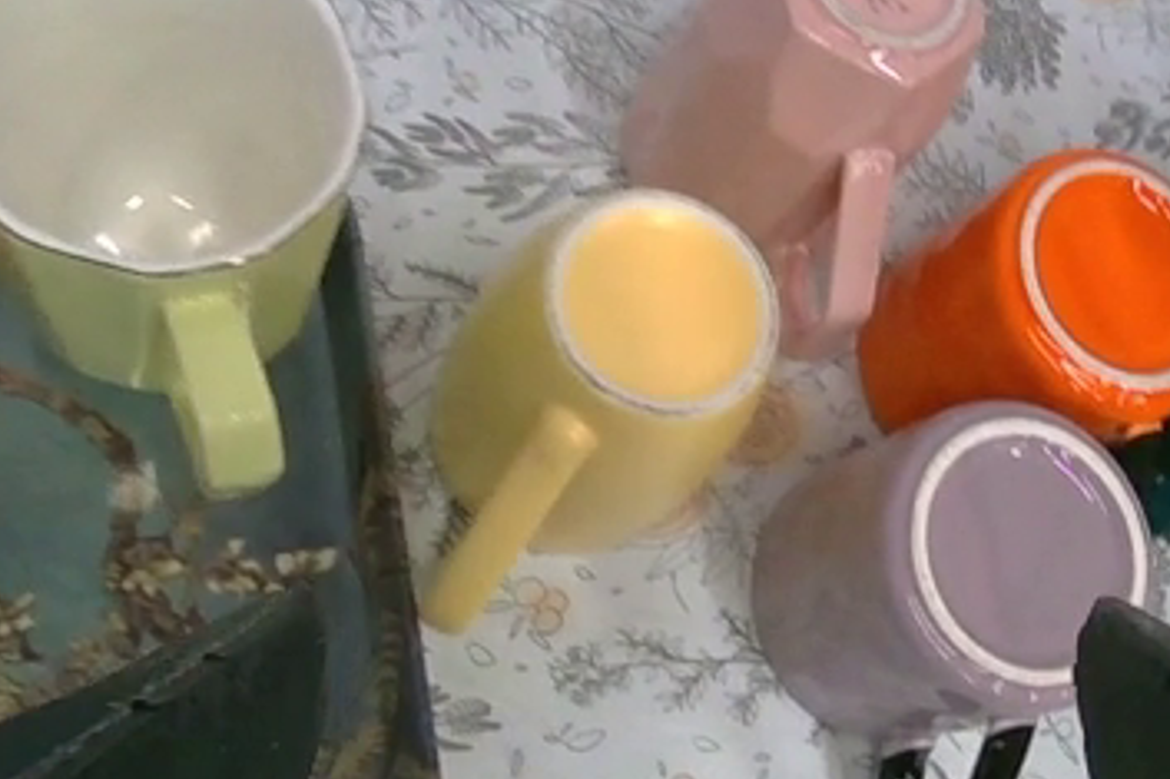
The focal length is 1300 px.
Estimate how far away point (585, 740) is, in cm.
36.9
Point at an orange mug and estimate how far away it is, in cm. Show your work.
Location: (1075, 299)
Edge pixels: (1042, 406), (1054, 154)
Size in the image = √((1054 − 1042)² + (406 − 154)²) = 252 px
Physical size ≈ 7.3 cm
Depth = focal length × physical size ÷ size in the image = 1300 × 7.3 ÷ 252 = 37.7 cm
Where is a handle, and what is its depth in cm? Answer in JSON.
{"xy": [558, 445], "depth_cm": 29.5}
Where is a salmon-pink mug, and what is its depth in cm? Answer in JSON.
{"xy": [817, 64], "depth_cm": 32.7}
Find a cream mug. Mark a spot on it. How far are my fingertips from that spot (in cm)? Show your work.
Where the fingertips would meet: pixel (690, 627), depth ≈ 14.9 cm
Cream mug: pixel (140, 97), depth ≈ 30.2 cm
Ahead = object depth − fingertip depth = 30.2 − 14.9 = 15.3 cm
Right of the fingertips ≈ -13.1 cm
Down from the fingertips ≈ -10.5 cm
Distance = √(ahead² + right² + down²) = √(15.3² + (-13.1)² + (-10.5)²) = 22.7 cm
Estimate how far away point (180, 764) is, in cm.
10.9
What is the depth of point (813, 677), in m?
0.37
